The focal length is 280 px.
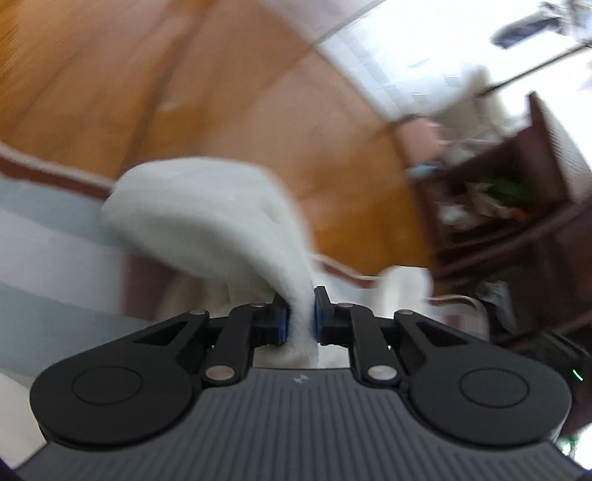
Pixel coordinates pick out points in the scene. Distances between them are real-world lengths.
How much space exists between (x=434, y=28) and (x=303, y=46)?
59.8 cm

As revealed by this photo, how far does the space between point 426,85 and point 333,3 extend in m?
0.621

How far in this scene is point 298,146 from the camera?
50.4 cm

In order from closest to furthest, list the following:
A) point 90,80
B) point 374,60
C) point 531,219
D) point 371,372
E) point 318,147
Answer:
point 371,372 → point 90,80 → point 318,147 → point 531,219 → point 374,60

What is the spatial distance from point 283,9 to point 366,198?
2.679 ft

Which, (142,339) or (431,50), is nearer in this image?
(142,339)

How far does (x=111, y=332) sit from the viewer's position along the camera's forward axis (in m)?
0.169

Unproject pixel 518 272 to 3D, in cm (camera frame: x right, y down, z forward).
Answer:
(93.4, 14.5, 91.2)

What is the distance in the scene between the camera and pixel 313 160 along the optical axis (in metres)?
0.533

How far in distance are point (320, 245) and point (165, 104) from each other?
1.013ft

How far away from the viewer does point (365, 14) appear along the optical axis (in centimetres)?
80.8

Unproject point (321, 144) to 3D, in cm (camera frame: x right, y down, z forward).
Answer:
(4.5, -20.8, 59.0)

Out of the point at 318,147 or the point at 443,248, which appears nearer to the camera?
the point at 318,147

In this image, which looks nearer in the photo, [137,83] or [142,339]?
[142,339]

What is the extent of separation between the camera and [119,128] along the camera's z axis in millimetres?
231

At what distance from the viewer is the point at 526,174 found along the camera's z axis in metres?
0.837

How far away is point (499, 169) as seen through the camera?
3.242 ft

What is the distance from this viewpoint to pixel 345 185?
0.604m

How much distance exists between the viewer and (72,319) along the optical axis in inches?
5.72

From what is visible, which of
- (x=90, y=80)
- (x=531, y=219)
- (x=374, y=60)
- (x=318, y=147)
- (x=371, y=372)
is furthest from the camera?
(x=374, y=60)

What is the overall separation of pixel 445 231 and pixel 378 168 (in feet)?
1.432

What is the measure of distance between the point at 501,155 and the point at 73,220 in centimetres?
132.3

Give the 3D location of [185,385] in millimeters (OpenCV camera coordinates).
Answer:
(-28, 35, 55)
